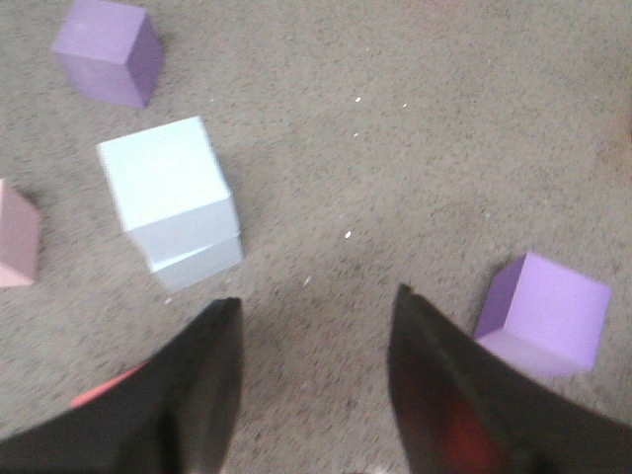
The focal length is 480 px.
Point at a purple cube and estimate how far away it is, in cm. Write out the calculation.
Location: (106, 46)
Endpoints: (55, 40), (163, 62)
Size in pixels = sqrt((163 - 55)**2 + (62 - 40)**2) = 110 px
True size ~ 9.0 cm
Distance = focal length * true size / size in pixels = 480 * 9.0 / 110 = 39.3 cm
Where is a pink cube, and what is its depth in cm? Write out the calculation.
Location: (18, 214)
Endpoints: (20, 195), (20, 284)
Size in pixels = 284 - 195 = 89 px
True size ~ 6.5 cm
Distance = focal length * true size / size in pixels = 480 * 6.5 / 89 = 35.1 cm
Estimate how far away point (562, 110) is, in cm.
46.3
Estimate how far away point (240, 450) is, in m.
0.330
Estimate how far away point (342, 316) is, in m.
0.370
